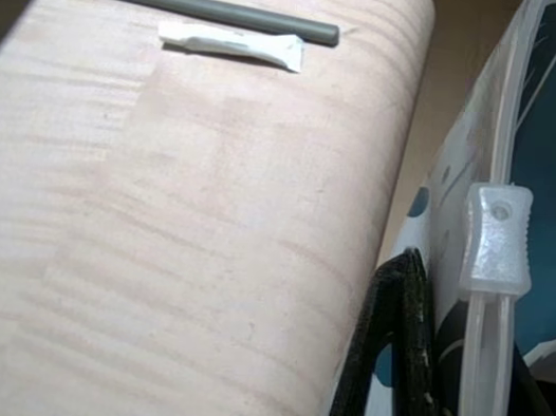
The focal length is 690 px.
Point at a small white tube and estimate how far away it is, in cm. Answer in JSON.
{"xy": [233, 43], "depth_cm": 35.2}
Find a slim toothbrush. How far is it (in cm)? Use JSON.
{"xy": [185, 5], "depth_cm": 36.6}
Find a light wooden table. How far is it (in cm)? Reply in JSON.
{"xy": [58, 332], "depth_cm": 27.4}
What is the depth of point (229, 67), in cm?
35.5
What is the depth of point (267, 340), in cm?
28.3
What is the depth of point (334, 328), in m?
0.302
